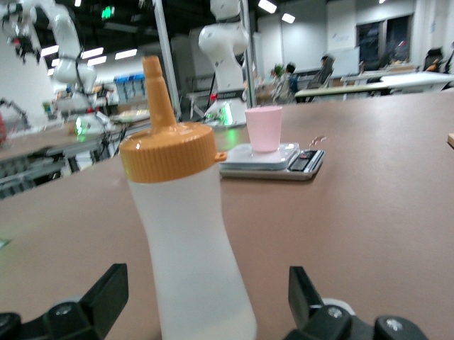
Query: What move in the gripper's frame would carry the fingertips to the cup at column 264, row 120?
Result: 8.2 cm right / 11.5 cm up / 37.2 cm forward.
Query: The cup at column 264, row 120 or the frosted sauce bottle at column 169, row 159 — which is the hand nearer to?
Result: The frosted sauce bottle.
